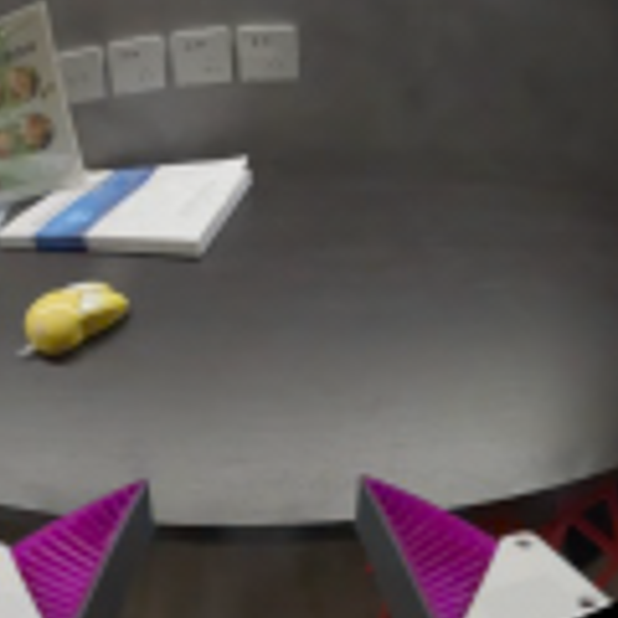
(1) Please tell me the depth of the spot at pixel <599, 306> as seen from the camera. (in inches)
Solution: around 16.3 inches
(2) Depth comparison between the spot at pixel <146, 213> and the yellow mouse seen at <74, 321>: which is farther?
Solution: the spot at pixel <146, 213>
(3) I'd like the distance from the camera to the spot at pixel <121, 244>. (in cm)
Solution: around 47.0 centimeters
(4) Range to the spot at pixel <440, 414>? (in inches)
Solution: around 11.9 inches
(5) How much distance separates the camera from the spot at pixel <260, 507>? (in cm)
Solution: around 24.0 centimeters
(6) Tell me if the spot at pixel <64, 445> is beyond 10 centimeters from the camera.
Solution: yes
